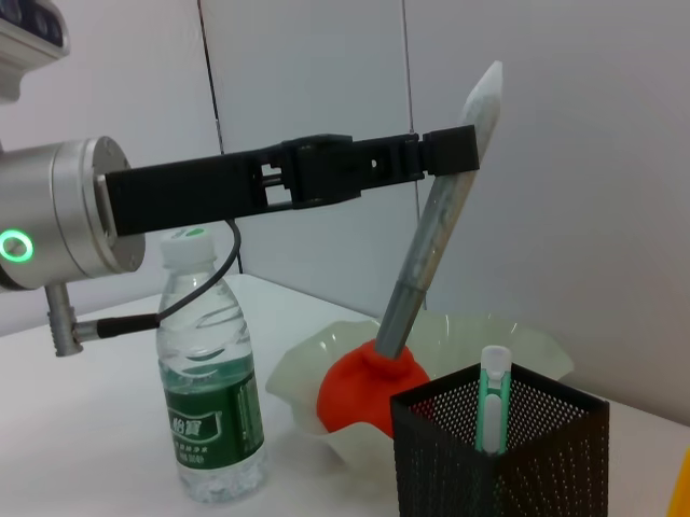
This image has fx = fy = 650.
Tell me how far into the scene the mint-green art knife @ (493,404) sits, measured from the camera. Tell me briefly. Close to 33.1 centimetres.
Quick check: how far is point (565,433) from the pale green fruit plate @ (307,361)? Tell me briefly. 27.7 centimetres
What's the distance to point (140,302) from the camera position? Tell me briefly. Looks like 89.3 centimetres.
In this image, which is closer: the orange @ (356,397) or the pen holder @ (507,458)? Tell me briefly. The closer one is the pen holder.
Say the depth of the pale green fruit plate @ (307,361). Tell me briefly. It's 52.7 centimetres away.
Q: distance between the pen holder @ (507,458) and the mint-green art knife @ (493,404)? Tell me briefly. I'd say 7.0 centimetres.
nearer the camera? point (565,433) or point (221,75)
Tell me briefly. The closer one is point (565,433).
